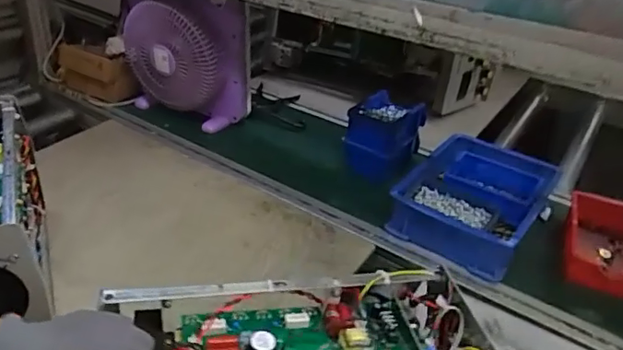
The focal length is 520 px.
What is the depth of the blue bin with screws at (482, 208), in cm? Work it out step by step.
Edge pixels: (412, 169), (530, 228)
Real size ≈ 24.6 cm
Apparent size = √((530 − 412)² + (228 − 169)²) = 132 px
Distance = focal length × real size / apparent size = 520 × 24.6 / 132 = 96.9 cm
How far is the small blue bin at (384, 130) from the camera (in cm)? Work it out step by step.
Edge pixels: (383, 90), (383, 179)
Real size ≈ 18.8 cm
Apparent size = 179 − 90 = 89 px
Distance = focal length × real size / apparent size = 520 × 18.8 / 89 = 109.8 cm
